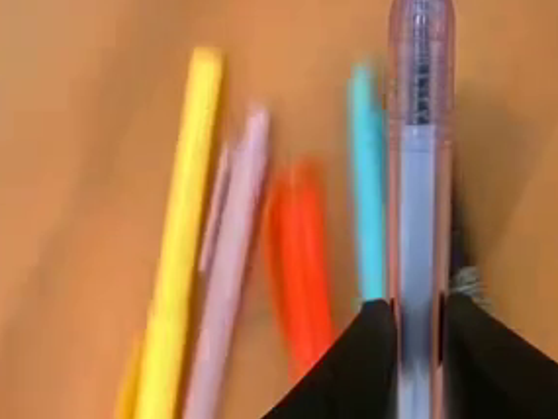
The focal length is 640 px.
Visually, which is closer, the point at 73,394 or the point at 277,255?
the point at 277,255

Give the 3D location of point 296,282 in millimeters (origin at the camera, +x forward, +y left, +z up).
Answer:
(180, -6, -21)

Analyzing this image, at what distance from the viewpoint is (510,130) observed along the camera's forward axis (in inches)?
6.71

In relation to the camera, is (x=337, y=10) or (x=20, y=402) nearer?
(x=337, y=10)

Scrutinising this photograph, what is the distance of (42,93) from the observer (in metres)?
0.196

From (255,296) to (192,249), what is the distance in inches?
0.89

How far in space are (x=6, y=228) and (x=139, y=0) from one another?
3.08 inches

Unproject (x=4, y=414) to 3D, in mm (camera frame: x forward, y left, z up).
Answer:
(208, 84, -64)

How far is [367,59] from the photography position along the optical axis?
17.7 centimetres

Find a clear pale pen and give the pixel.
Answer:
(421, 134)

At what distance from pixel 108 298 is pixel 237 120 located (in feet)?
0.220

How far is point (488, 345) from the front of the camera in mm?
82

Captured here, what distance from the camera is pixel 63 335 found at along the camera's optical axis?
203 mm

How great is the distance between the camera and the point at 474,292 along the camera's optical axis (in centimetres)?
17.3

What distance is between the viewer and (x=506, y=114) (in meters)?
0.170

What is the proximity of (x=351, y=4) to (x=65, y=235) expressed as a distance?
109 mm

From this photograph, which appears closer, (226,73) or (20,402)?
(226,73)

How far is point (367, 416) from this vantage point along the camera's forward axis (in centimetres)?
6.4
